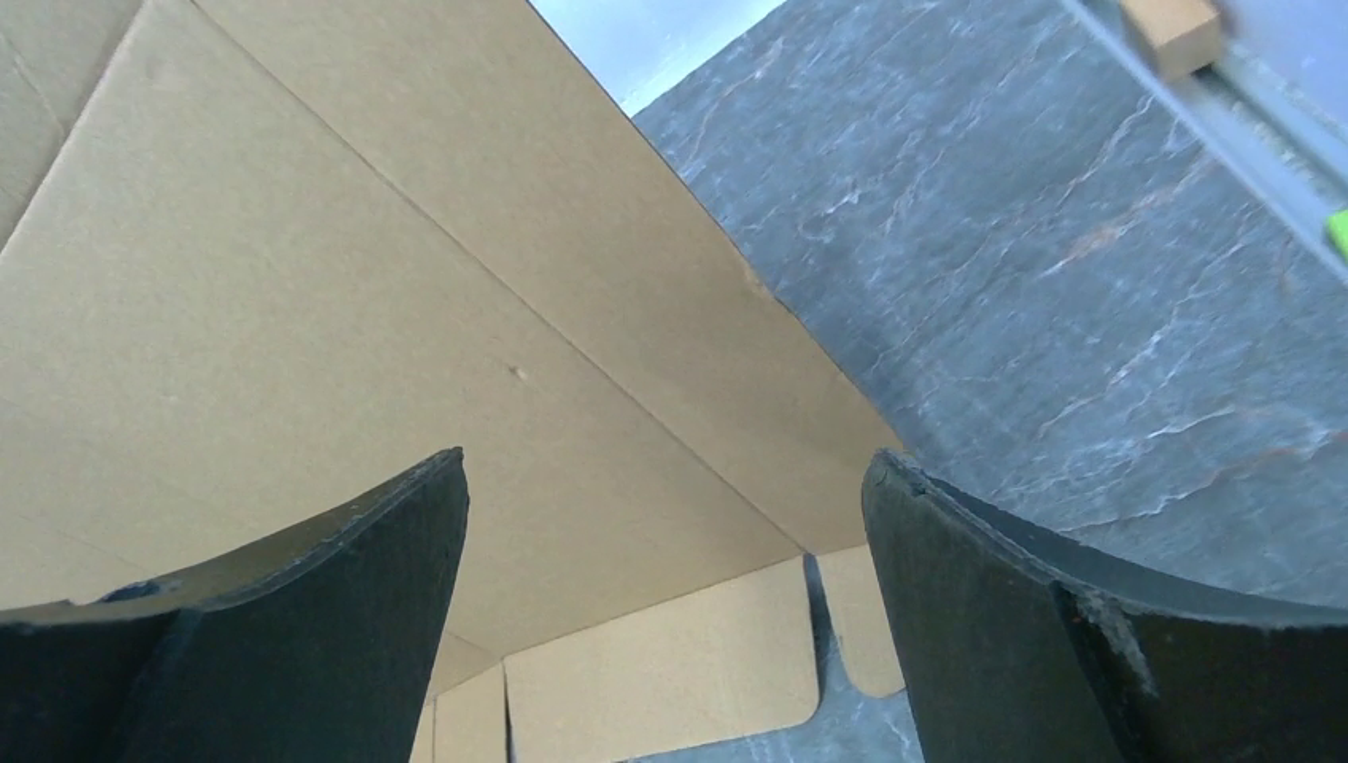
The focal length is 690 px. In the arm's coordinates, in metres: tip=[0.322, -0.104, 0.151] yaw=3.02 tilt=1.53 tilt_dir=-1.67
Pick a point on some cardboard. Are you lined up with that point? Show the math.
Cardboard: pixel (363, 258)
Going straight down, the gripper lands at: (902, 624)
Error right in the image: about -0.067 m
Error up in the image: about 0.063 m
Image right, in the arm's axes = (cos(yaw), sin(yaw)) = (cos(3.02), sin(3.02)) = (-0.993, 0.121)
Image up, in the arm's axes = (-sin(yaw), cos(yaw)) = (-0.121, -0.993)
Move = error right * image right + error up * image up = -0.067 * (-0.993, 0.121) + 0.063 * (-0.121, -0.993) = (0.059, -0.071) m
New position = tip + move = (0.322, -0.104) + (0.059, -0.071) = (0.381, -0.175) m
Length of the move = sqrt(0.059^2 + (-0.071)^2) = 0.092 m
Lined up (within 0.02 m)? 0.092 >= 0.02, so no
